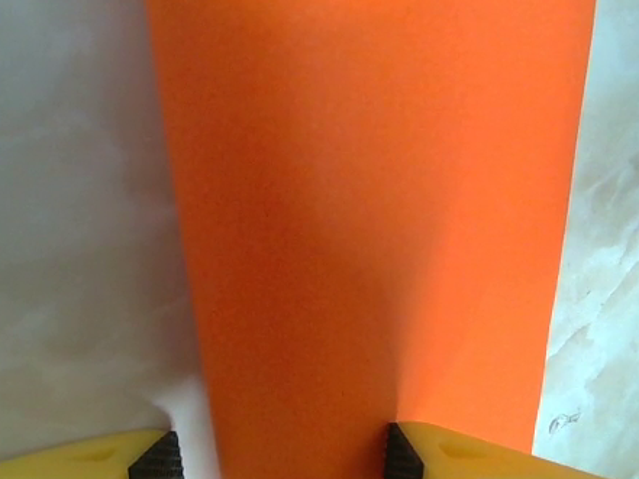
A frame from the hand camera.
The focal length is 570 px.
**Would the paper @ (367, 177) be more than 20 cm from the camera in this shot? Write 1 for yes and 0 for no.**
0

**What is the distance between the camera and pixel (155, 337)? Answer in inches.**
Looks like 3 in.

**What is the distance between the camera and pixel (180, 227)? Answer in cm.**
About 8 cm from the camera.

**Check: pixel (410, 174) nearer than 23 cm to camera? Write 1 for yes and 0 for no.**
1

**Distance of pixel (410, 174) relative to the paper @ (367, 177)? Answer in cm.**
~1 cm

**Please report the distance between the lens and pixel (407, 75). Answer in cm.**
It's 9 cm away.

